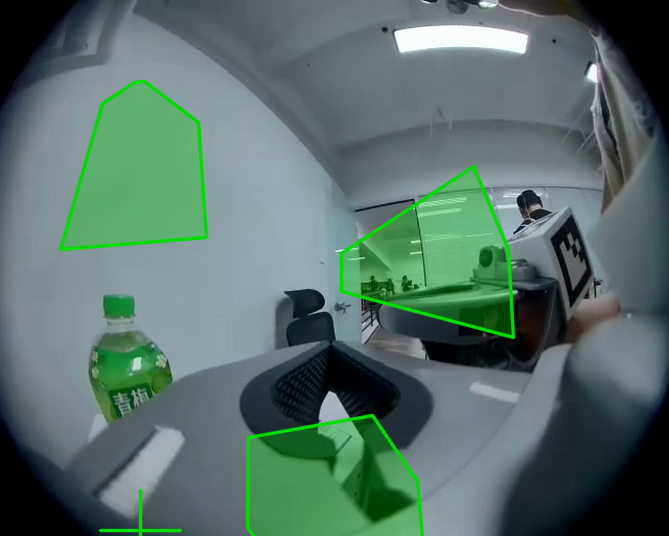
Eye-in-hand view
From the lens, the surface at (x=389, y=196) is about 2.1m away.
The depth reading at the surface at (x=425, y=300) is 0.1m.
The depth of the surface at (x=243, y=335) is 0.7m.
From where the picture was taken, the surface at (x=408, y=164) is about 2.1m away.
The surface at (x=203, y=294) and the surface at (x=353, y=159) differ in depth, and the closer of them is the surface at (x=203, y=294).
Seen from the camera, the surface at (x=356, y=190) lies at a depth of 2.4m.
